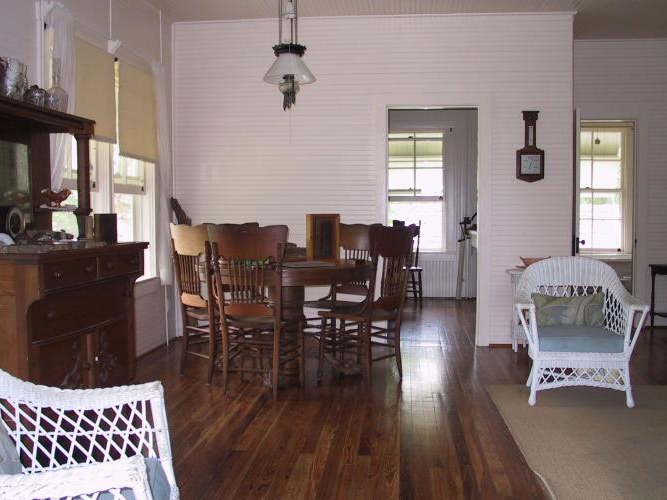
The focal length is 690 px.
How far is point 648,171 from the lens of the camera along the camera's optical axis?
716 cm

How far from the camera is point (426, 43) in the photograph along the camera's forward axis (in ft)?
20.6

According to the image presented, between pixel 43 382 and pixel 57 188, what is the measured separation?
156 cm

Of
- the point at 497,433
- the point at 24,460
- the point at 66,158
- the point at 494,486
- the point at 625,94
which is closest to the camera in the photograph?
the point at 24,460

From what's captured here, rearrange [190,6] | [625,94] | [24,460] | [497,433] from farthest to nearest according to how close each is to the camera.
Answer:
1. [625,94]
2. [190,6]
3. [497,433]
4. [24,460]

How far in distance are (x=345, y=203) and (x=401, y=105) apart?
3.43ft

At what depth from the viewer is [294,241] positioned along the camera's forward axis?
6615mm

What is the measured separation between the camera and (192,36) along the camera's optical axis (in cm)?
651

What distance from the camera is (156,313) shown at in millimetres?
6051

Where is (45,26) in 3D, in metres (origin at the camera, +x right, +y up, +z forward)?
(-1.77, 1.37, 4.19)

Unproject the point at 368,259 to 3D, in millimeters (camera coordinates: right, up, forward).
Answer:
(282, -77, 5541)

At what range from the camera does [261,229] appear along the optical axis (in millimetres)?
4243

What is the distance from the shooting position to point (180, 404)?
13.8 ft

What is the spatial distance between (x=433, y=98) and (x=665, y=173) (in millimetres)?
2754

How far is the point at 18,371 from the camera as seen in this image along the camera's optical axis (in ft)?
9.20

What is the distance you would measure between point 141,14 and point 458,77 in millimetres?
2835

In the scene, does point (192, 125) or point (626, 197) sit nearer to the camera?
point (192, 125)

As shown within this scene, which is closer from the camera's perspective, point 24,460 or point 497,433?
point 24,460

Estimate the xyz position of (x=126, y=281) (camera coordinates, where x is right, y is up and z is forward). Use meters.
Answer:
(-1.14, -0.17, 3.76)

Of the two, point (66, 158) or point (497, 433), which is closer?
point (497, 433)

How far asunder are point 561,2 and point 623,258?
339 cm

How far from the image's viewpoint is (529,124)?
616 cm

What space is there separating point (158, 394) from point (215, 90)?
494cm
